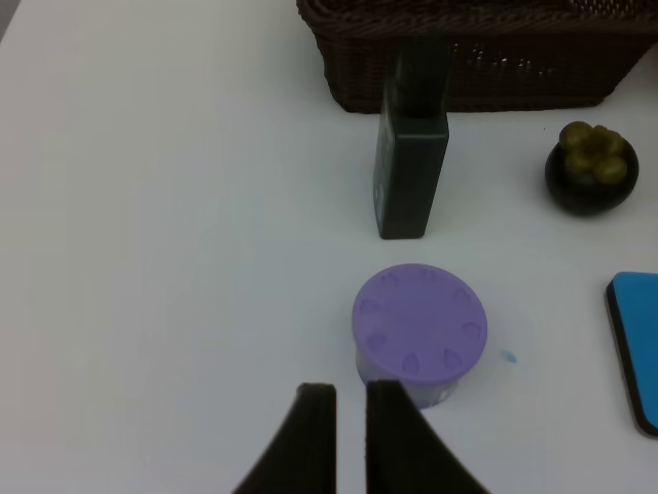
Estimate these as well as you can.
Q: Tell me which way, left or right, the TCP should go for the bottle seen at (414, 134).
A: That's right.
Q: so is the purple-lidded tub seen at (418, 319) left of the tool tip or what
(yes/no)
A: No.
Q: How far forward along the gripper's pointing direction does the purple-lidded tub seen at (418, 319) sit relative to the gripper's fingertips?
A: 20.6 centimeters more.
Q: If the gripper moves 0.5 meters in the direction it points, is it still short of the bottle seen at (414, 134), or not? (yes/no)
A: No.
